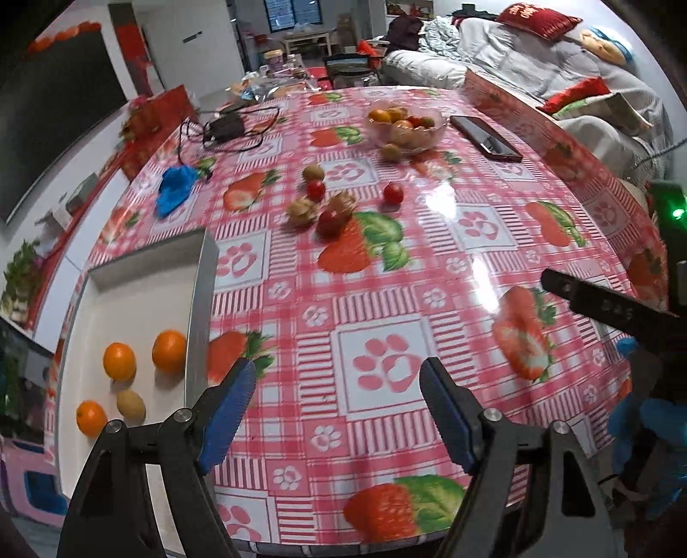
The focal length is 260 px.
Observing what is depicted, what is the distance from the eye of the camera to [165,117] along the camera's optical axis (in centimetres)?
160.2

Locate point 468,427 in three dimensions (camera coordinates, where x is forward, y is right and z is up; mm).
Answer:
(67, 41, -42)

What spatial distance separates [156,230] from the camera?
1.010ft

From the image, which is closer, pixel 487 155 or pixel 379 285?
pixel 379 285

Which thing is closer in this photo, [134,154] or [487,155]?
[487,155]

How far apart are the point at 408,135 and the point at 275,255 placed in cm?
23.6

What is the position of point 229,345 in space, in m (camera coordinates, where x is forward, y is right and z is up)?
(0.202, -0.089, -0.044)

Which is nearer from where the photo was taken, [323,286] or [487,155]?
[323,286]

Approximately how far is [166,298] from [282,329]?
139mm

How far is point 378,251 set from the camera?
9.27 inches

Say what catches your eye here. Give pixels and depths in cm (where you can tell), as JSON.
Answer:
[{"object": "shallow white rectangular tray", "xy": [201, 274], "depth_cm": 21.0}, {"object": "clear glass bowl", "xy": [406, 125]}]

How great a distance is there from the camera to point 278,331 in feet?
0.670

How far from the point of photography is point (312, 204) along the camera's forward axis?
254 millimetres

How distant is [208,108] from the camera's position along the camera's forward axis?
2539mm

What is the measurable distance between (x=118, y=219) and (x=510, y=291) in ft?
1.782

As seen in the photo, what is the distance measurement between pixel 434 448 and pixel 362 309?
0.389 feet

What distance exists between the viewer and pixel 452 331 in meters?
0.187

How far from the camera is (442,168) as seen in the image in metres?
0.302
